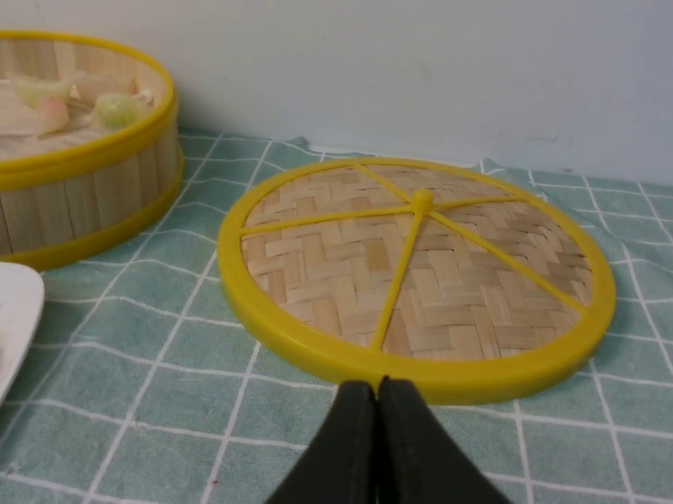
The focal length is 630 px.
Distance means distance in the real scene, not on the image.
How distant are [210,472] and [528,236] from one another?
0.25 m

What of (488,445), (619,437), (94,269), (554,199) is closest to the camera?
(619,437)

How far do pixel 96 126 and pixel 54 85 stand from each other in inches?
1.99

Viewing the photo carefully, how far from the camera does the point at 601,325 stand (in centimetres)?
34.4

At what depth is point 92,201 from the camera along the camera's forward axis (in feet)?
1.24

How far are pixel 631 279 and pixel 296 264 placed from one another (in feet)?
0.72

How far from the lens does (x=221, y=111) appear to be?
0.55 m

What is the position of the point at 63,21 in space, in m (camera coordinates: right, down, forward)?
(-0.216, -0.183, 0.510)

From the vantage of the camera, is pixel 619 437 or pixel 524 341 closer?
pixel 619 437

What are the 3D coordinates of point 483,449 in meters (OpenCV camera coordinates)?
(0.067, 0.090, 0.289)

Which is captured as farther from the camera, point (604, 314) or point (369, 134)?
point (369, 134)

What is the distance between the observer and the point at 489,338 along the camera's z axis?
323mm

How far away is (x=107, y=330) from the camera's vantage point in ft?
1.10

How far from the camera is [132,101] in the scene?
450 mm

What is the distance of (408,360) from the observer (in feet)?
1.00

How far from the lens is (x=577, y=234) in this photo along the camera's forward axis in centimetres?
42.1

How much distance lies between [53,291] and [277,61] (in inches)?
10.26

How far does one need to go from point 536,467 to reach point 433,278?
11.6cm

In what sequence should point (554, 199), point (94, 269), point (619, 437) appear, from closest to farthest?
point (619, 437) → point (94, 269) → point (554, 199)

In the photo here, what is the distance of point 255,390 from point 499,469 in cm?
11.8

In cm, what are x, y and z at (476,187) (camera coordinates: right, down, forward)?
(10.1, -4.6, 45.9)

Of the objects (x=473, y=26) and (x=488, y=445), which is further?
(x=473, y=26)

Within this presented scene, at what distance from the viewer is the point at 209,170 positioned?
0.49 metres
